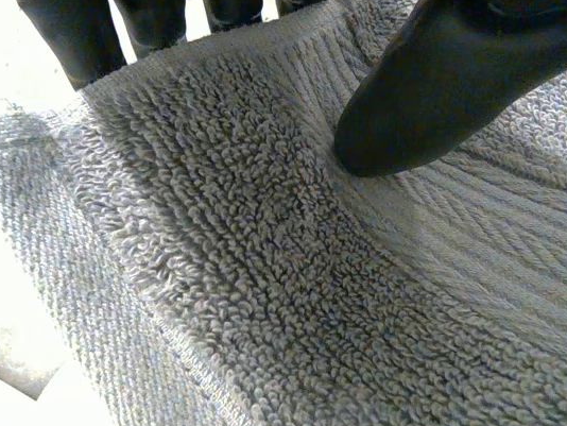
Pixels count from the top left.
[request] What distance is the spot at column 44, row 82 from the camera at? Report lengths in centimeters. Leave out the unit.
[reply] 48.0
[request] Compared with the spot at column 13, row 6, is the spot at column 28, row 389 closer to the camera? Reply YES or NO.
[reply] NO.
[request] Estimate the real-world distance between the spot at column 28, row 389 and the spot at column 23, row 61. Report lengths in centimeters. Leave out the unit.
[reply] 40.3
